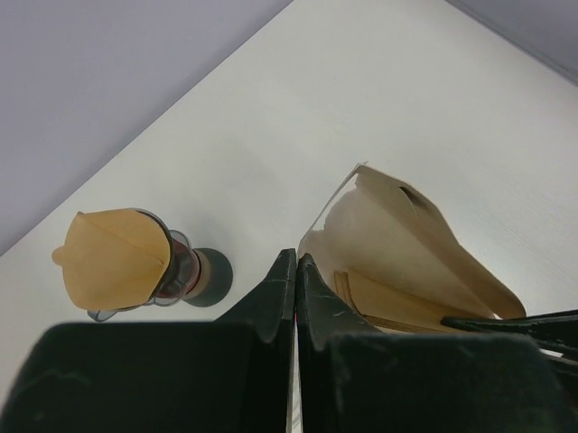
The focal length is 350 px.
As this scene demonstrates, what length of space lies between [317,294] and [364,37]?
64.0 centimetres

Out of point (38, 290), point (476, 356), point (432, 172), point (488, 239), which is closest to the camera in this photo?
point (476, 356)

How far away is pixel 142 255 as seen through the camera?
35.1 centimetres

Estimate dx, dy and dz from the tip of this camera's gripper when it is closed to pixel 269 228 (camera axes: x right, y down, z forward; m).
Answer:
(-0.039, -0.001, 0.410)

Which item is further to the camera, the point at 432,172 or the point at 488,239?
the point at 432,172

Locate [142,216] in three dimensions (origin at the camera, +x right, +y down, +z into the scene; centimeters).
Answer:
(-14.6, 0.0, 34.0)

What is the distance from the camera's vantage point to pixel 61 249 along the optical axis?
336mm

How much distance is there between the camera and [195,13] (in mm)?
557

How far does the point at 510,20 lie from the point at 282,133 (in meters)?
0.43

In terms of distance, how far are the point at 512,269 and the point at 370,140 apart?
28.2cm

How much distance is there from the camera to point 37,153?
1.766 ft

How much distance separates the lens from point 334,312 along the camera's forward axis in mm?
84

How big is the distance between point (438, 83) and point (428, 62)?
0.04m

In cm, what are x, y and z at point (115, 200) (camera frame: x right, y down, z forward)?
(-31.2, -2.9, 61.4)

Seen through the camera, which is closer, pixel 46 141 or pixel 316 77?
pixel 46 141

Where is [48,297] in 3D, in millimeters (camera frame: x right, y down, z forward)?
(-412, 135, 586)

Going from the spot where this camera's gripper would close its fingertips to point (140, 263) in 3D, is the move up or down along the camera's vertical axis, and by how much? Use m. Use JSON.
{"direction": "down", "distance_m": 0.027}

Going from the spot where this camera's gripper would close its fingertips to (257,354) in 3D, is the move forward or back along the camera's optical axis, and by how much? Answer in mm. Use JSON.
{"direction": "back", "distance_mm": 107}

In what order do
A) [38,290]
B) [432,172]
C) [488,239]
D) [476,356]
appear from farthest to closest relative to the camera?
[38,290]
[432,172]
[488,239]
[476,356]

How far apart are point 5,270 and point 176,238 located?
0.41 metres

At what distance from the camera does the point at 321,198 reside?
0.56 meters

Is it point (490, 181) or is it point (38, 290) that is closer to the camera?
point (490, 181)

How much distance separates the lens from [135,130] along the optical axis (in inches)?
25.09

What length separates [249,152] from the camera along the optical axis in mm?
599

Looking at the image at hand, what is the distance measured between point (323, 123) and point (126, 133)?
1.156 ft

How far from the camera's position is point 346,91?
1.975 ft

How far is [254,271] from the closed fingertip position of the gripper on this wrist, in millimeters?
406
